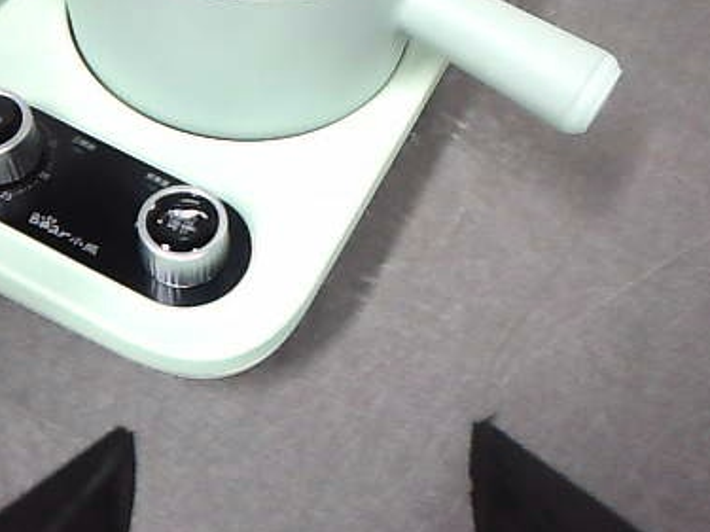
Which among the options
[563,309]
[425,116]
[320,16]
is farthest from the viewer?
[425,116]

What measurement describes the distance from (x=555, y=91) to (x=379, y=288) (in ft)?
0.412

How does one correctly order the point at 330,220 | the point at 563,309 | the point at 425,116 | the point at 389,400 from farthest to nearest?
the point at 425,116
the point at 563,309
the point at 389,400
the point at 330,220

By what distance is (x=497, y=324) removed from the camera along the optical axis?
39.2 centimetres

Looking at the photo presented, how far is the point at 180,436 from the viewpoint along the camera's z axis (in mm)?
344

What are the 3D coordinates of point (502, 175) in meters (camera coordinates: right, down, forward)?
(0.074, -0.046, 0.433)

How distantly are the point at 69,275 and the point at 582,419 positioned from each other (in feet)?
0.728

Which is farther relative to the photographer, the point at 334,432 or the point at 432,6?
the point at 334,432

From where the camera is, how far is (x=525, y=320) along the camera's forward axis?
0.395 meters

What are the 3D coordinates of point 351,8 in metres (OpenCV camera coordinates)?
(-0.001, -0.092, 0.302)

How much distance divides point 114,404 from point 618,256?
244 millimetres

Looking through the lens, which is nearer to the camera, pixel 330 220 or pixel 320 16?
pixel 320 16

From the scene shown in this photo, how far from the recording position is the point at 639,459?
0.371 m

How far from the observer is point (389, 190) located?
1.374 feet

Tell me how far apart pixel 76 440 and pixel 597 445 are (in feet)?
0.709

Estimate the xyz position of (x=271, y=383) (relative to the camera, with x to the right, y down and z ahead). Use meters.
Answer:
(-0.035, 0.050, 0.361)

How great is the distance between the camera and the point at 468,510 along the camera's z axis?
34.9 centimetres

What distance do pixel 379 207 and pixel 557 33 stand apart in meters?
0.130

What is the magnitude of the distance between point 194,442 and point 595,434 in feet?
0.557

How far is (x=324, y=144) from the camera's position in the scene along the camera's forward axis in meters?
0.357

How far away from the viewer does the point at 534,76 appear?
0.310 metres

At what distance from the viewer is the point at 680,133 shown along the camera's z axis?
1.521 ft

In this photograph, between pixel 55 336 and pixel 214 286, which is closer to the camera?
pixel 214 286
